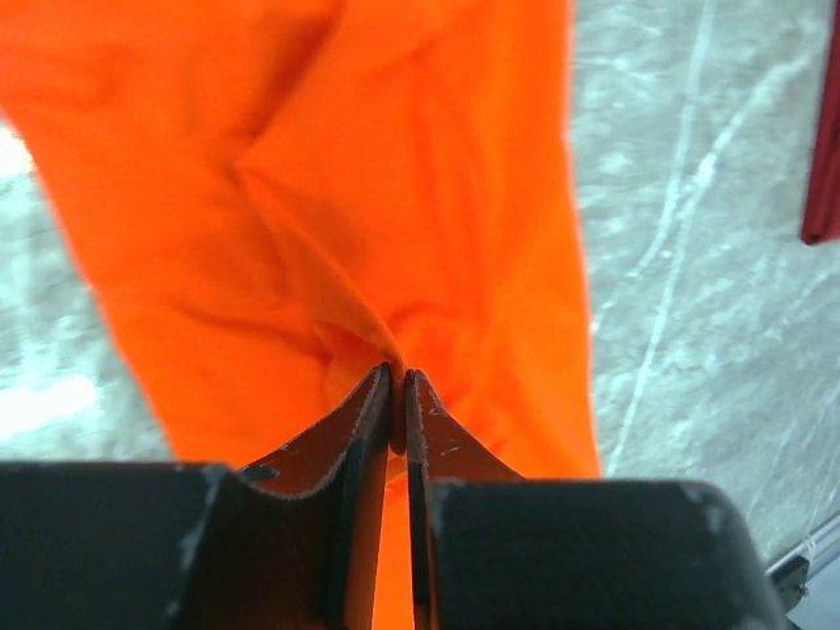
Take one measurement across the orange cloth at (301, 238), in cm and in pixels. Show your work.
True size ≈ 20.3 cm
Opposite edges: (68, 238), (578, 238)
Size in pixels = 578 − 68 = 510 px
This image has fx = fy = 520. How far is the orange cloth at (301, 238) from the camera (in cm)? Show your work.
Distance = focal length × true size ÷ size in pixels = 520 × 20.3 ÷ 510 = 20.7 cm
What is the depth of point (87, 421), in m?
0.190
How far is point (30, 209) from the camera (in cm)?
16.4
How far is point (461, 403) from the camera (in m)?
0.237
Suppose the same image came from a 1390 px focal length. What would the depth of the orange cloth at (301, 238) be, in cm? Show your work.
Distance = focal length × true size ÷ size in pixels = 1390 × 20.3 ÷ 510 = 55.3 cm
